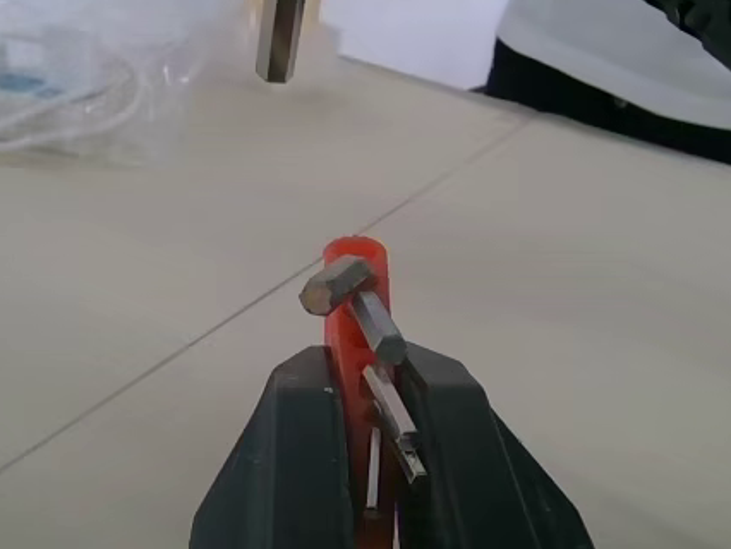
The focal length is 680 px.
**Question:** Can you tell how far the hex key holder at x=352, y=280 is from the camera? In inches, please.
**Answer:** About 3.4 in.

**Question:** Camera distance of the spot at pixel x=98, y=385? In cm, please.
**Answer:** About 26.7 cm.

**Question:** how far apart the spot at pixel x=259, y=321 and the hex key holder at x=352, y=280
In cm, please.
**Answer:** About 24.2 cm.

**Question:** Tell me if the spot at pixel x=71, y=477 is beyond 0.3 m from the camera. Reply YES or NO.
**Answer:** NO.

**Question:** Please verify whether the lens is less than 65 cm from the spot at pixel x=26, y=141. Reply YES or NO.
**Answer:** YES.

